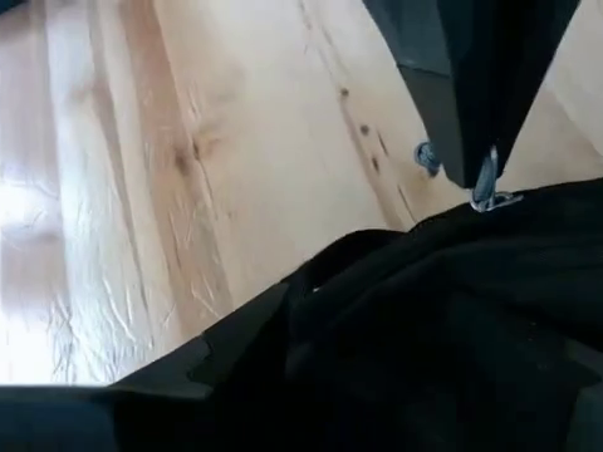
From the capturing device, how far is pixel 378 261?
11.6 centimetres

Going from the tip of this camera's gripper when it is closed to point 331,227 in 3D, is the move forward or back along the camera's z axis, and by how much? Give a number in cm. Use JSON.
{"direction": "forward", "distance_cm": 8.3}

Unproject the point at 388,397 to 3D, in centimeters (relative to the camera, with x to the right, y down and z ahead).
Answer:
(2.5, 4.9, 11.3)

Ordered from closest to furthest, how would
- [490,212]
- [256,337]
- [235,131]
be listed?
[256,337], [490,212], [235,131]

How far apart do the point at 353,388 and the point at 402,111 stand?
0.456 ft

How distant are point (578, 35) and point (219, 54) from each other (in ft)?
0.647

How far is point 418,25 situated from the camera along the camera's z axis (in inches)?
3.62

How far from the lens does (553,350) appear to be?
0.065 meters

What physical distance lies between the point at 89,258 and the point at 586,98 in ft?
0.855

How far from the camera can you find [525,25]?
8.9 cm

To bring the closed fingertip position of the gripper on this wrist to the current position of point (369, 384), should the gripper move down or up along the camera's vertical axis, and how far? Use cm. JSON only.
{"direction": "down", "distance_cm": 2.6}

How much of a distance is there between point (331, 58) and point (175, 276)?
0.144 meters

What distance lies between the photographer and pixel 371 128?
202mm

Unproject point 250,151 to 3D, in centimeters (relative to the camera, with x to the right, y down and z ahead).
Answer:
(-2.7, -4.0, 22.1)

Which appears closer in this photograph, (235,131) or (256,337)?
(256,337)

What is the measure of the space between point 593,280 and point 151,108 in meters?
0.245

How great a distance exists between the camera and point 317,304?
119mm

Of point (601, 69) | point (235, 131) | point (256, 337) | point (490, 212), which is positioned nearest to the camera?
point (256, 337)

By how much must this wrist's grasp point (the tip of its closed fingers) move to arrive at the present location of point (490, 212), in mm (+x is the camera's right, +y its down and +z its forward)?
(33, -24, 3)

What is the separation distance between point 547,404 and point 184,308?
0.552ft

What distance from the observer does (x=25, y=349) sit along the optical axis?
222 mm

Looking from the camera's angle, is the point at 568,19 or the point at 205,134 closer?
the point at 568,19

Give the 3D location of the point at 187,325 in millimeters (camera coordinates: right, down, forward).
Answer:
(-53, 47, 197)

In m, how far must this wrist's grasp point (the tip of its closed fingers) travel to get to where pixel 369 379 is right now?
0.025

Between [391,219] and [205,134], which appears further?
[205,134]

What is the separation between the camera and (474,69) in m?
0.092

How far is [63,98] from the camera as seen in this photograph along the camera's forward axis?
28.6 centimetres
